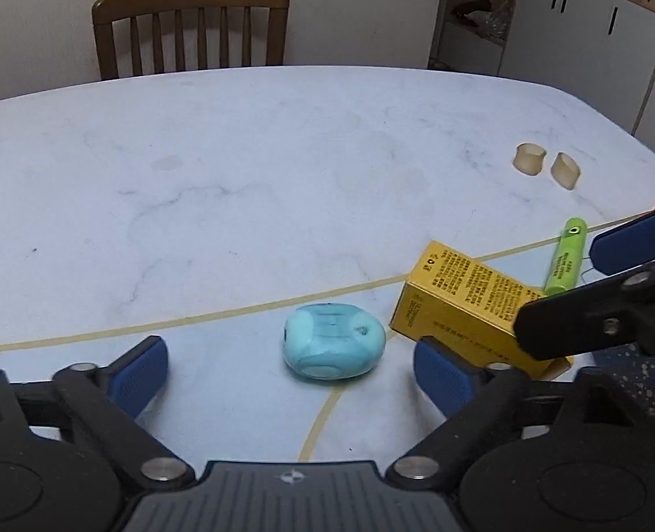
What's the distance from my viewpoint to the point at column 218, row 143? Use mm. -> 291
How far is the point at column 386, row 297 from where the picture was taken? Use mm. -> 206
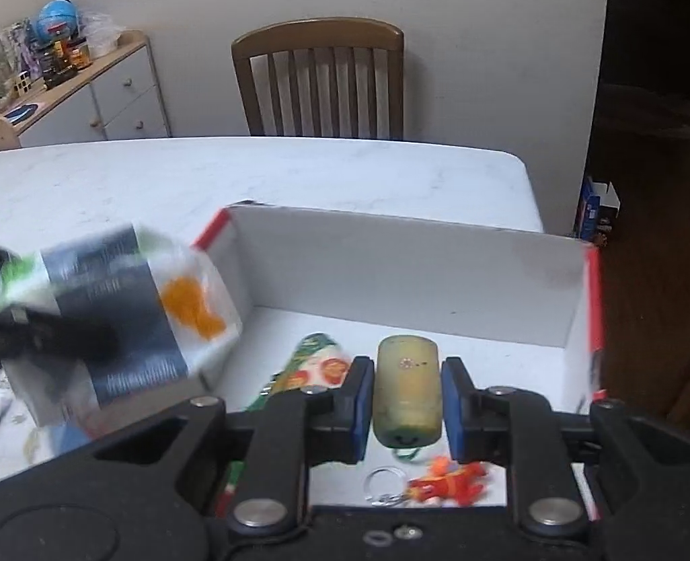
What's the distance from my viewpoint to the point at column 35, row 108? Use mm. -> 977
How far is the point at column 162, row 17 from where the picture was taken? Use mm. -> 1271
